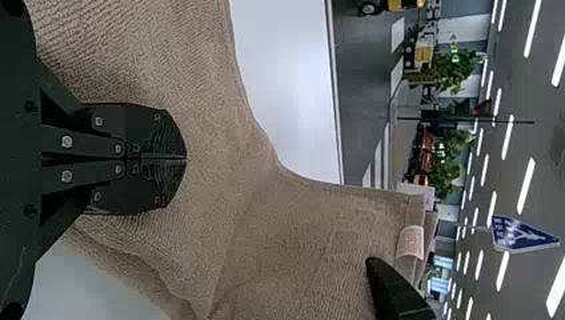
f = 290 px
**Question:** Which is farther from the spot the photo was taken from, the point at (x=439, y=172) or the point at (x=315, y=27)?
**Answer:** the point at (x=439, y=172)

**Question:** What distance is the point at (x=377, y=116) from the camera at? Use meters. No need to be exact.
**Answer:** about 5.4 m

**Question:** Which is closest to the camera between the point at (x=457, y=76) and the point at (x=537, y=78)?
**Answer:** the point at (x=537, y=78)

